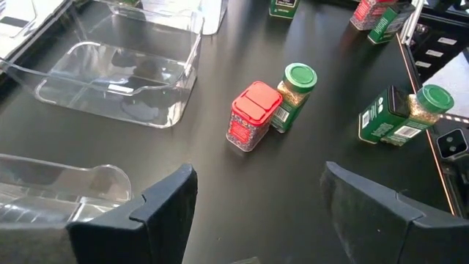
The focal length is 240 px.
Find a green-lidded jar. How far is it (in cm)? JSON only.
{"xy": [294, 95], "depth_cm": 31.5}
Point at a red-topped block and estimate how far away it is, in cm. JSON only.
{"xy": [252, 114], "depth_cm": 29.3}
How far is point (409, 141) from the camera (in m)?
0.417
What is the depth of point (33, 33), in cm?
40.8
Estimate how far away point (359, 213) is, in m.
0.078
